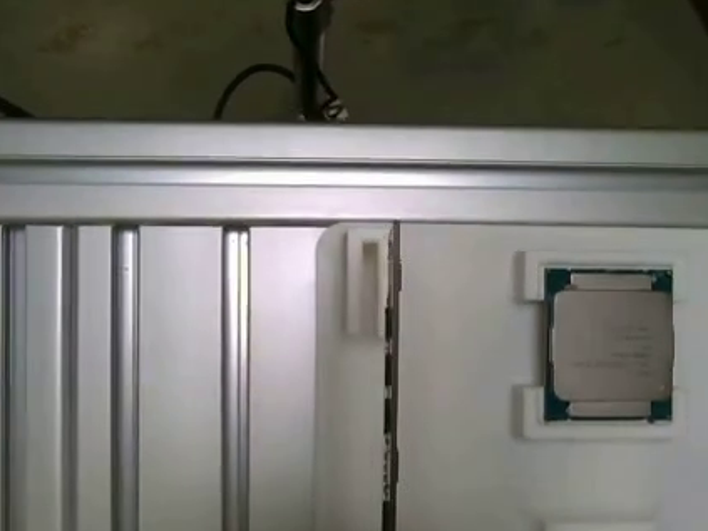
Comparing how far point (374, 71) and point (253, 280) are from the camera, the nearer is point (253, 280).
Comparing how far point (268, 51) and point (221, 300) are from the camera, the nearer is point (221, 300).
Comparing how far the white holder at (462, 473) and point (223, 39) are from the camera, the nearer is the white holder at (462, 473).
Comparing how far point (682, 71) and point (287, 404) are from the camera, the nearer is point (287, 404).
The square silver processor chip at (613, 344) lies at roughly 0.218 metres from the camera.
